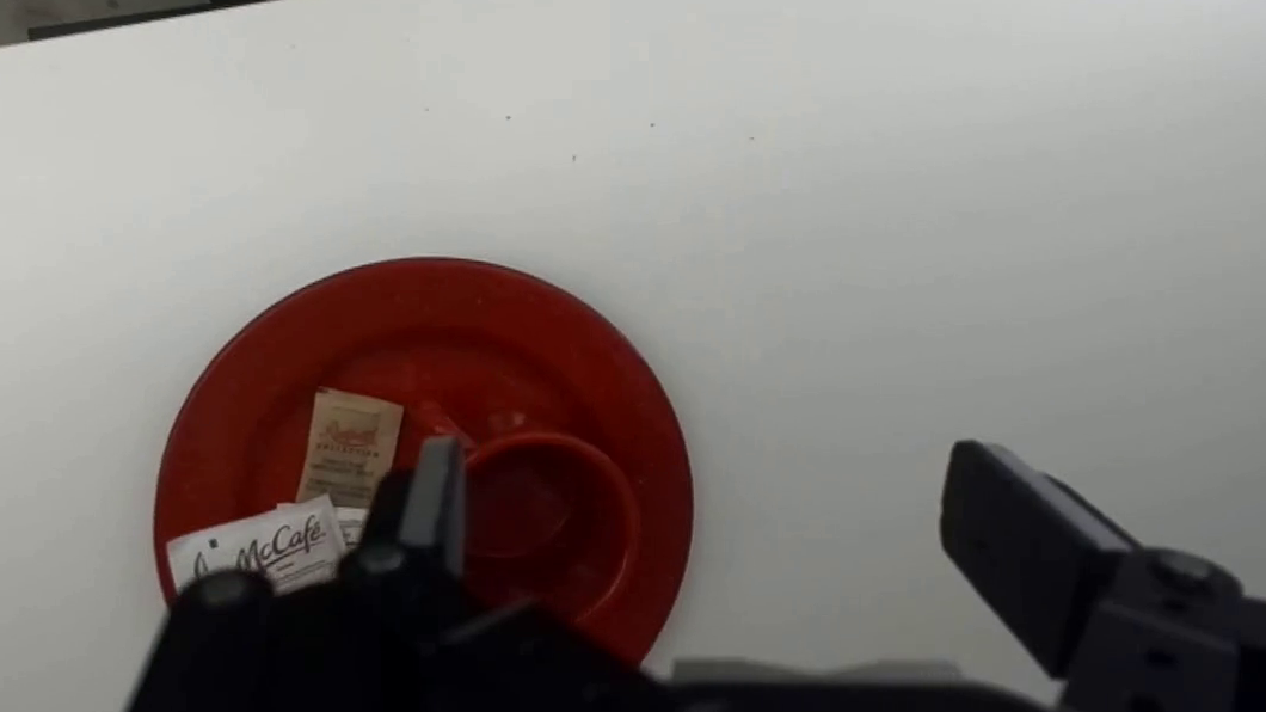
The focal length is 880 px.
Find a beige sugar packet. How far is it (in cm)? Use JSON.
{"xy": [356, 422], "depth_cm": 42.7}
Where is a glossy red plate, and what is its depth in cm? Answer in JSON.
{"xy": [456, 336], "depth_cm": 42.2}
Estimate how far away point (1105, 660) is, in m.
0.091
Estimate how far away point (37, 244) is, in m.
0.402
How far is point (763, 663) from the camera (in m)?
0.488
